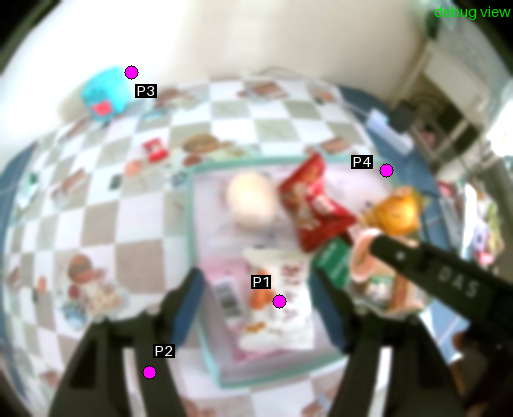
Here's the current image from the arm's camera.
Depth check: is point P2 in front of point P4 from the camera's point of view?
Yes
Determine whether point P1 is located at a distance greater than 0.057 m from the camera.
Yes
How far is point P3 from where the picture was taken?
Around 0.257 m
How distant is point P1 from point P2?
Around 0.113 m
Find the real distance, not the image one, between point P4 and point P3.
Around 0.516 m
